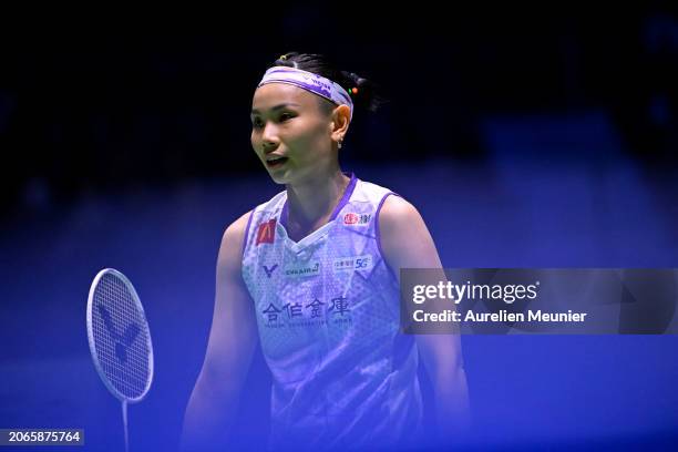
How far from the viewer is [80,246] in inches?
362

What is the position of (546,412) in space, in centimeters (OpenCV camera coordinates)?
(82, 74, 842)

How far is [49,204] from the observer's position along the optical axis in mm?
9250

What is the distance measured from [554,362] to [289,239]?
1255mm

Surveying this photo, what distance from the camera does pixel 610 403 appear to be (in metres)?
8.41

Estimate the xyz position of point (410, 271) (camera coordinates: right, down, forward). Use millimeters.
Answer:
(259, 167, 7746)

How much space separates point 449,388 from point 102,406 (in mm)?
1746

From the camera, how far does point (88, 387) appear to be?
8.89 metres

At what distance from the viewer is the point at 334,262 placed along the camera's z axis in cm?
781

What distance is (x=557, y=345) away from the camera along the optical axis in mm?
8437

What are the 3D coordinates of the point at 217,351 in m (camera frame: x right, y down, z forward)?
(-0.46, 0.48, 8.11)

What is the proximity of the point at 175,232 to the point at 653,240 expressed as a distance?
6.62ft

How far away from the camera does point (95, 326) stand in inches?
301

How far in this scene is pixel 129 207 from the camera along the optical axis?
9133 mm

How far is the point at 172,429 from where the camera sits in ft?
28.2

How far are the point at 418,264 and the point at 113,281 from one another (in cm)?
117

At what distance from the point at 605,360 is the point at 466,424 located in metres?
0.74

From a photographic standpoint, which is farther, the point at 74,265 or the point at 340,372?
the point at 74,265

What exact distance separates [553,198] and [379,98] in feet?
2.70
